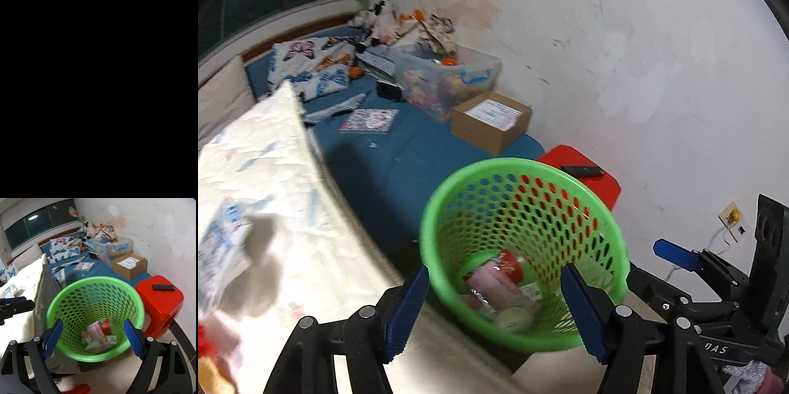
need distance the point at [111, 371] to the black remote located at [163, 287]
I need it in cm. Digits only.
72.7
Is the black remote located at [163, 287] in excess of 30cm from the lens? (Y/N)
Y
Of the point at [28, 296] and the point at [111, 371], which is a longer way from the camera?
point at [111, 371]
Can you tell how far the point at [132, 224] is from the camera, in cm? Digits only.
62.1
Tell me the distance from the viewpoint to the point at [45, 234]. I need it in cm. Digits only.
164.3
